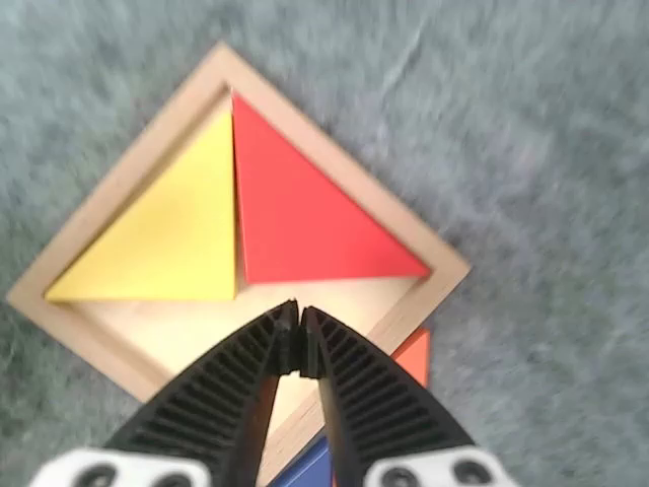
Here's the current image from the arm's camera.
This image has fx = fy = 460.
Camera distance of the surface at (439, 257)?

Roughly 6.7 inches.

Calculate the distance from the tray @ (340, 172) to the red triangle @ (299, 213).

Roughly 0.8 inches.

The surface at (110, 132) closer than 10 inches to the lens?

Yep.

Need depth of the surface at (277, 29) from the camera.

Roughly 6.4 inches.

From this vantage point, how far off is the tray @ (340, 172)?

Roughly 6.4 inches.

Estimate the distance from the camera to the red triangle @ (299, 213).

Roughly 6.5 inches.

